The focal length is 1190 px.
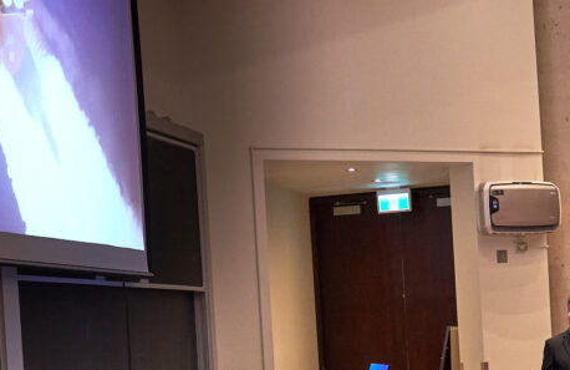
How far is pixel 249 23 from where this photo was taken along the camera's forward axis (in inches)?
361

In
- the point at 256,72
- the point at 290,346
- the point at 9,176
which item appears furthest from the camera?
the point at 290,346

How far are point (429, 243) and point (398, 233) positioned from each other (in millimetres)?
318

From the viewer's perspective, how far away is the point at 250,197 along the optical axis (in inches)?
351

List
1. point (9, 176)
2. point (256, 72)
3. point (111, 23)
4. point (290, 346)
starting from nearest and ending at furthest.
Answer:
point (9, 176) < point (111, 23) < point (256, 72) < point (290, 346)

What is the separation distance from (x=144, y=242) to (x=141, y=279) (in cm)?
26

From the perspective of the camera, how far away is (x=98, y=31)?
6.80 m

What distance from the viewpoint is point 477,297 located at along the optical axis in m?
9.55

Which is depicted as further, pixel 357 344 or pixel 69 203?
pixel 357 344

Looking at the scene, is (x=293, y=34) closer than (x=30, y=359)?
No

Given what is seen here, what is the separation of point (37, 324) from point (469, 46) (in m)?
4.56

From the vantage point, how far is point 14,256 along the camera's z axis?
557 centimetres

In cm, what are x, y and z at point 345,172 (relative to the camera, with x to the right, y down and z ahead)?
(51, -10, 996)

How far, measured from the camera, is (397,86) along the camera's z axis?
941 centimetres

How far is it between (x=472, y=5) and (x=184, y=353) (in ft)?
12.1

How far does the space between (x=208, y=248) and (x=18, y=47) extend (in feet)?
10.0

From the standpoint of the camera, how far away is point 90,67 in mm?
6659

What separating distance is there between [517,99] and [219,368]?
3259 mm

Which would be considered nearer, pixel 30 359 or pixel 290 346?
pixel 30 359

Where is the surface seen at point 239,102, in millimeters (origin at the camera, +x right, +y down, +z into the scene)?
(-335, -615, 9006)

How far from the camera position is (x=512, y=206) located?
9.31m

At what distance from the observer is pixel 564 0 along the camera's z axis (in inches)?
391

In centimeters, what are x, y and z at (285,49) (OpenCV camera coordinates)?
(1, -104, 919)
